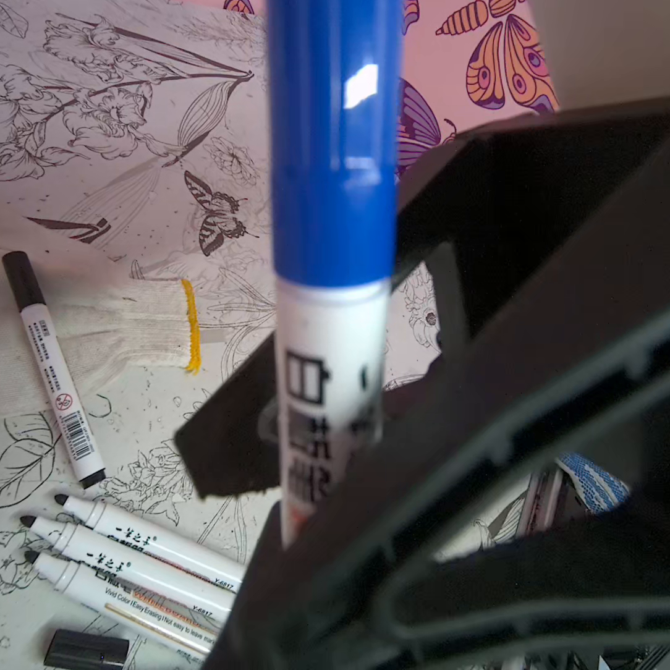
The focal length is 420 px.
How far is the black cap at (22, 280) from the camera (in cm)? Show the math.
Real span ~ 3.3 cm
Opposite edges: (11, 252), (31, 304)
Span in the image = sqrt((31 - 11)**2 + (304 - 252)**2) = 56 px
Depth = focal length * real span / span in the image = 420 * 3.3 / 56 = 24.8 cm
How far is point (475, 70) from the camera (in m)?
0.594
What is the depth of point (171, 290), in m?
0.316
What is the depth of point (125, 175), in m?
0.357
